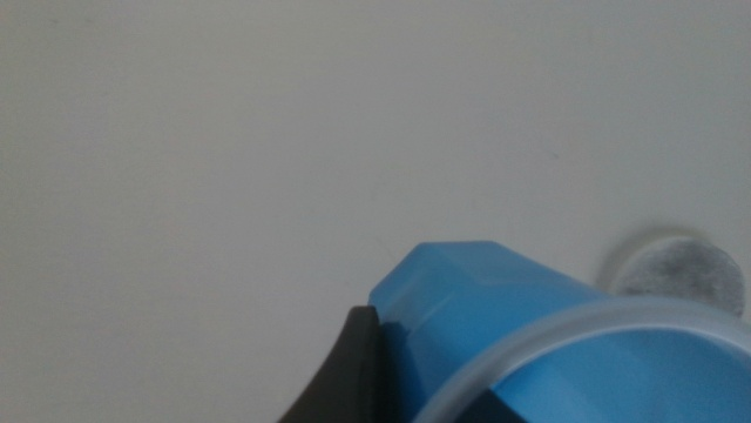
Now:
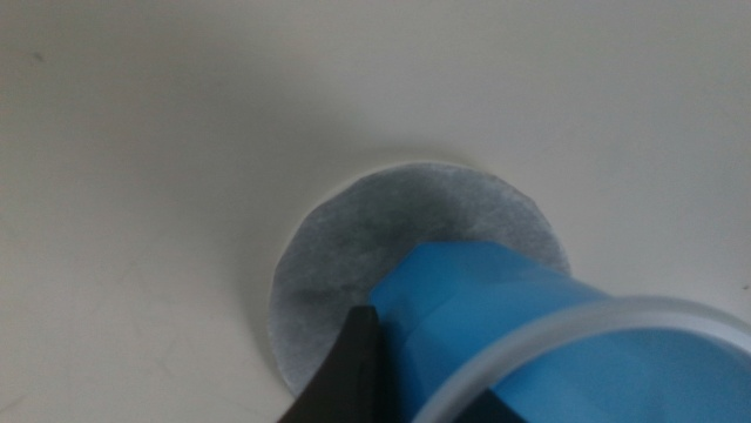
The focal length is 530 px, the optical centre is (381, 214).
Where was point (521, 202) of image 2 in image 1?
[731, 278]
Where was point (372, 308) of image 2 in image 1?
on the gripper
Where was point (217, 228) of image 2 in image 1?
[595, 261]
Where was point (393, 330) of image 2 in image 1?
on the gripper
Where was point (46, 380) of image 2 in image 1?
hidden
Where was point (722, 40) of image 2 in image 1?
out of view
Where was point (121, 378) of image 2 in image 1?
hidden
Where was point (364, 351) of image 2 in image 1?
on the gripper
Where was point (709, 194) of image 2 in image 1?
out of view
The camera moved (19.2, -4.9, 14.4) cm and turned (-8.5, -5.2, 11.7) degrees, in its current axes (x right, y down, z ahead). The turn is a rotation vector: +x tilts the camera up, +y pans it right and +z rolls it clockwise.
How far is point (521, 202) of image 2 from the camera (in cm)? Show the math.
In image 1: (731, 278)
Lens distortion: small
With the camera's turn undone = (731, 278) rotated by (8.5, 5.2, -11.7) degrees = (804, 119)
Disparity in x = 804 - 521 = 283 px
Pixels from centre = 804 - 381 = 423 px
Depth = (focal length * move right - pixels from centre * move ahead) / disparity = (530 * 19.2 - 423 * 14.4) / 283 = (10176 - 6091.2) / 283 = 4084.8 / 283 = 14.4 cm
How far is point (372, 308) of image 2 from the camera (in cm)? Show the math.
In image 1: it moves with the camera, so can't triangulate
Depth ~ 11.4 cm
